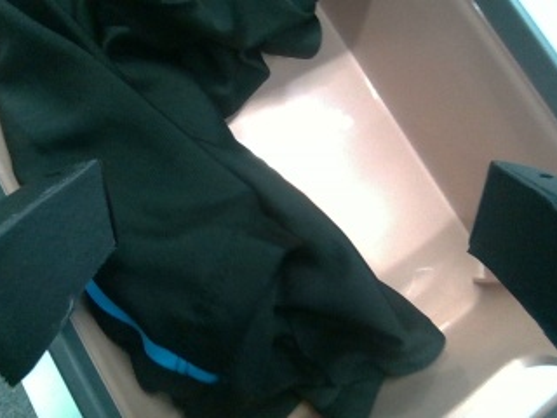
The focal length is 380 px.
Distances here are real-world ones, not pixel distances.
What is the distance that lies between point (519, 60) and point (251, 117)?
0.124m

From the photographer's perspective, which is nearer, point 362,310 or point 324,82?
point 362,310

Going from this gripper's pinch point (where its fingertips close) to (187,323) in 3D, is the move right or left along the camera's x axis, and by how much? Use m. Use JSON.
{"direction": "left", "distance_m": 0.027}

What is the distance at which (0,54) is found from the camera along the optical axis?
0.413ft

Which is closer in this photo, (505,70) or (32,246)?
(32,246)

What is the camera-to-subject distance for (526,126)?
0.164 metres

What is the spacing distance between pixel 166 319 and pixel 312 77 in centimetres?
16.4

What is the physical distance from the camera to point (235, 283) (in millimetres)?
104

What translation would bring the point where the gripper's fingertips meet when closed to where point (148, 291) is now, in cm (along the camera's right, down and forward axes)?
(-3.8, 2.9, 0.1)

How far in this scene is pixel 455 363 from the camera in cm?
20.4

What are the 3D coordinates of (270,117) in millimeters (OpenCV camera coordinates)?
(-5, -50, 209)

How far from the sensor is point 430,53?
0.617ft

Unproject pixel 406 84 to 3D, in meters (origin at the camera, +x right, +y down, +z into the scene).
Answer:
(0.070, -0.068, 0.209)

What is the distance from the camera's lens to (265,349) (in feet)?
0.433

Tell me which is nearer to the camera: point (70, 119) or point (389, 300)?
point (70, 119)

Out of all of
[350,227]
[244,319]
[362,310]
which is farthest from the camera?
[350,227]

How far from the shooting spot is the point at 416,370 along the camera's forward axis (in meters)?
0.175

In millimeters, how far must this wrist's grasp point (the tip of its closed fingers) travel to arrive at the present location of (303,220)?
45

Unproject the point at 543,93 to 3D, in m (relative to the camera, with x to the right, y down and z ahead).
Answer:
(0.105, -0.046, 0.153)

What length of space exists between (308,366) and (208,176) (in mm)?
97

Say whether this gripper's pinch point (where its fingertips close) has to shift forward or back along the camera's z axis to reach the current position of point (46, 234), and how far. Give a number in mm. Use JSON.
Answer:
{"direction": "back", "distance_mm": 43}

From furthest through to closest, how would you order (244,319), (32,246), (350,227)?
(350,227), (244,319), (32,246)

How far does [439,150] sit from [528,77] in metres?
0.061

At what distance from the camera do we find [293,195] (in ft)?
0.504

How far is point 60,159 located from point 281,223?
81mm

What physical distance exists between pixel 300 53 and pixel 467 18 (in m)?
0.074

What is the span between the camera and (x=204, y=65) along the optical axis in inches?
6.92
